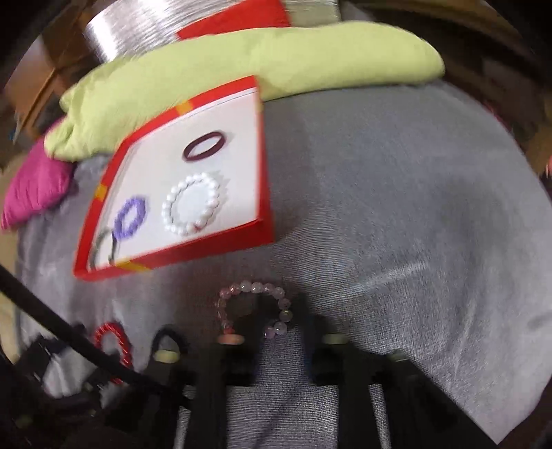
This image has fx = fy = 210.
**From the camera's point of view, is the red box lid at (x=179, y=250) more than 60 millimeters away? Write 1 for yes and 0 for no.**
1

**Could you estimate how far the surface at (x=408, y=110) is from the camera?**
200 millimeters

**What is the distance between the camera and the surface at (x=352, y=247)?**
134 millimeters

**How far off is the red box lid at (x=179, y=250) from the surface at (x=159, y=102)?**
293 millimeters

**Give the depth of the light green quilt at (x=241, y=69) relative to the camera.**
231 millimeters

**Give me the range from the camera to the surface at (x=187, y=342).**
128 millimeters

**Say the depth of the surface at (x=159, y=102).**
249 millimeters

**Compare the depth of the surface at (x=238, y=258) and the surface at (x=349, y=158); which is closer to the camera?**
the surface at (x=238, y=258)

